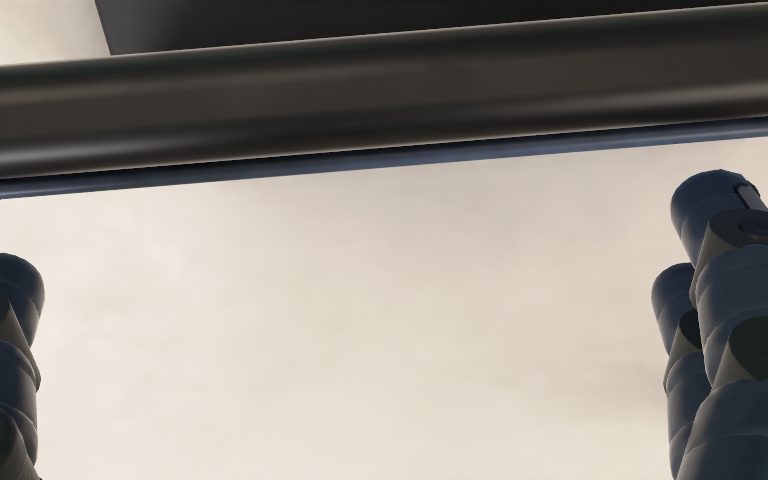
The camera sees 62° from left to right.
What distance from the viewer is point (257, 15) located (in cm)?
22.0

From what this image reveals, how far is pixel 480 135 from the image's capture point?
0.07m

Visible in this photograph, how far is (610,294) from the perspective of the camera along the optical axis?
314 mm

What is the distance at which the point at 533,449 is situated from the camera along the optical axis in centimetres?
37.2

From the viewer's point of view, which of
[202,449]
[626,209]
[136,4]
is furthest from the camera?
[202,449]

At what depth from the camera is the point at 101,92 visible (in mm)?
70

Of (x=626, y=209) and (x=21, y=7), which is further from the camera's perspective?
(x=626, y=209)

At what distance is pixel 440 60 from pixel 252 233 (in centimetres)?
22.7

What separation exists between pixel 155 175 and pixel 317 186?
195mm

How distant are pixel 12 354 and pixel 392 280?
0.718 ft

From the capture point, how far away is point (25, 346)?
10.1 cm

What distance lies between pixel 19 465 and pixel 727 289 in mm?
91

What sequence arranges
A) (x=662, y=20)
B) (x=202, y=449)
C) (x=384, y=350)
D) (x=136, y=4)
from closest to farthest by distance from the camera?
1. (x=662, y=20)
2. (x=136, y=4)
3. (x=384, y=350)
4. (x=202, y=449)

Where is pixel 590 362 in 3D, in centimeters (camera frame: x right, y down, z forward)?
(10.9, 6.5, 33.8)

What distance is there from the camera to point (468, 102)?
0.07 m

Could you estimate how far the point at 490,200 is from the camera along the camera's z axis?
28.3cm

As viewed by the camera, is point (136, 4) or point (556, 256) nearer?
point (136, 4)

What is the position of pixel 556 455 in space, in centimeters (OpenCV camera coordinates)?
(10.1, 12.6, 37.6)

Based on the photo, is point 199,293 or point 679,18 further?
point 199,293

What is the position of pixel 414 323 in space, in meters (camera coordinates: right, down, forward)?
(0.015, 0.042, 0.318)

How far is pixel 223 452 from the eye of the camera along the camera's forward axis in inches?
14.25

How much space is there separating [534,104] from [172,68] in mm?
40

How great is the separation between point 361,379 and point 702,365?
0.829 ft
